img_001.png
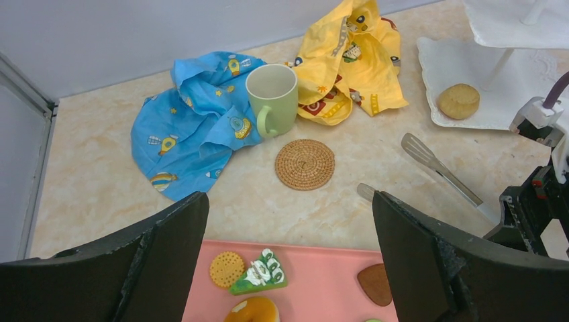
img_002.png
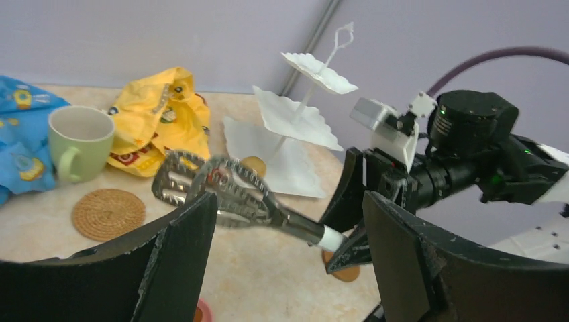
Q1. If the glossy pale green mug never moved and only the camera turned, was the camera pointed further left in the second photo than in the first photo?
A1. no

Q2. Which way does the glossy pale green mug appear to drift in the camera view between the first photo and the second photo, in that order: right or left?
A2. left

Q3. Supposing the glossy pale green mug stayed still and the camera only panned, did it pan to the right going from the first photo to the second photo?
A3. yes

